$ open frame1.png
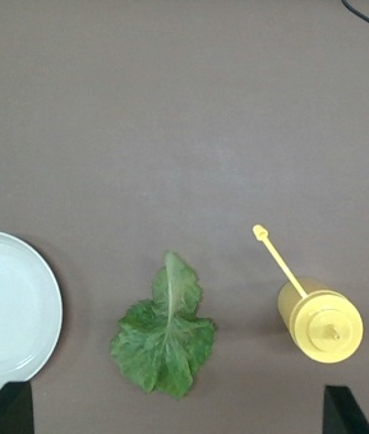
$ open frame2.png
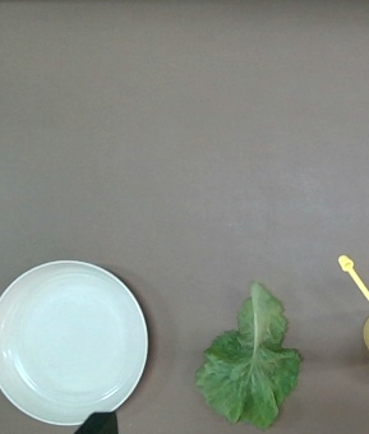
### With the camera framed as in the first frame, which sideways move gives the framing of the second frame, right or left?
left

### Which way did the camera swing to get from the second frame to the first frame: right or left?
right

